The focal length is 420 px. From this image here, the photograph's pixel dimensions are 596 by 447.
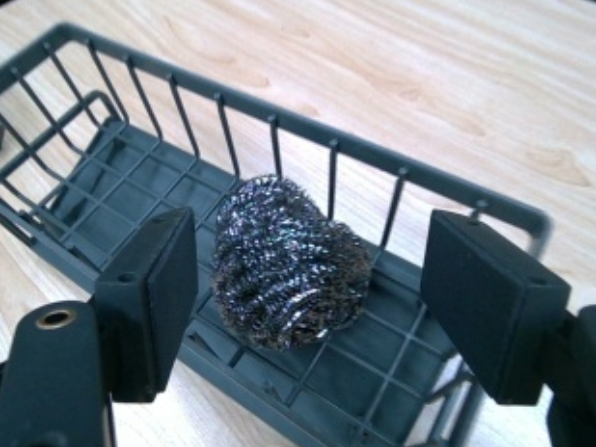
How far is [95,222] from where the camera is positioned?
0.757 ft

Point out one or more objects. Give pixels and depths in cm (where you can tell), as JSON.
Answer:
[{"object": "grey wire basket", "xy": [157, 74]}, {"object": "steel wool scourer", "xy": [292, 264], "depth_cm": 13.4}]

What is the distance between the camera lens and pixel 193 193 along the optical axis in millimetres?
225

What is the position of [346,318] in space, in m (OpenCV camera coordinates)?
(0.017, 0.033, 0.148)

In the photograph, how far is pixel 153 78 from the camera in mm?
329

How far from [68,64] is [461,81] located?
12.50 inches

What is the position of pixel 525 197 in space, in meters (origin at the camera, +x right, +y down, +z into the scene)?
(0.135, -0.015, 0.256)

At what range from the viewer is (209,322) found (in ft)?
0.66

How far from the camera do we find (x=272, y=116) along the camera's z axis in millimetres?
161

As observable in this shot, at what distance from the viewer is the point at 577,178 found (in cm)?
26.2

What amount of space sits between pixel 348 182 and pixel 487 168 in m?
0.09

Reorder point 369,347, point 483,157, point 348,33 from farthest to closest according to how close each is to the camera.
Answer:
point 348,33 > point 483,157 > point 369,347

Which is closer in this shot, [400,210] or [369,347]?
[369,347]

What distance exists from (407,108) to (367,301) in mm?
165

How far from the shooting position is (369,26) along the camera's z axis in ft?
1.15

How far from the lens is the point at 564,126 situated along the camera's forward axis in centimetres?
28.3

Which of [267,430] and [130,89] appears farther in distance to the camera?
[130,89]

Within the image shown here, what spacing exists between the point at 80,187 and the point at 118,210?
0.03m
